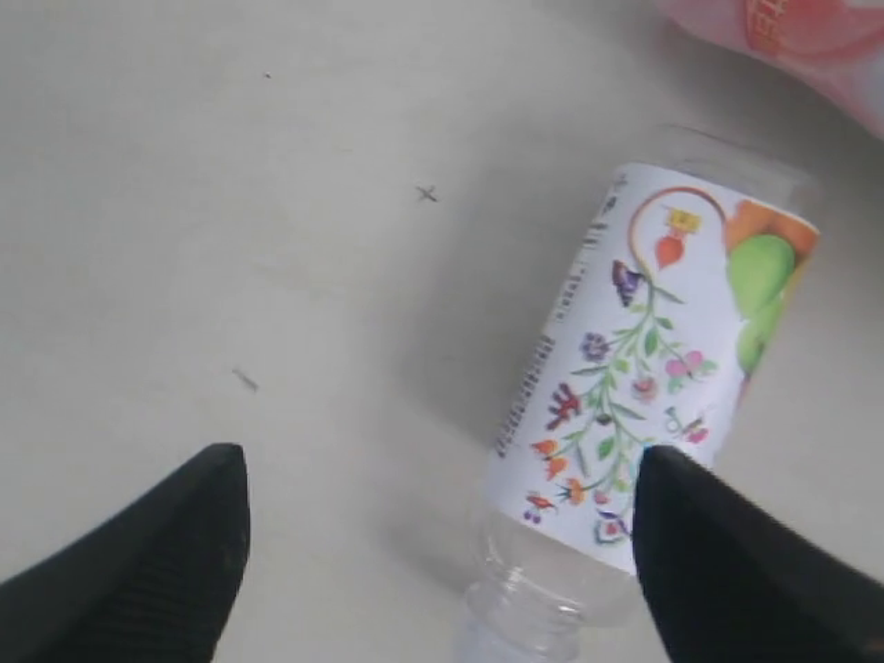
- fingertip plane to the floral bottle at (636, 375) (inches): 2.6
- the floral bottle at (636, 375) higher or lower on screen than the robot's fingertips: higher
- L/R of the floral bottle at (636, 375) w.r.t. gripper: right
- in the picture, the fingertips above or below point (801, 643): above
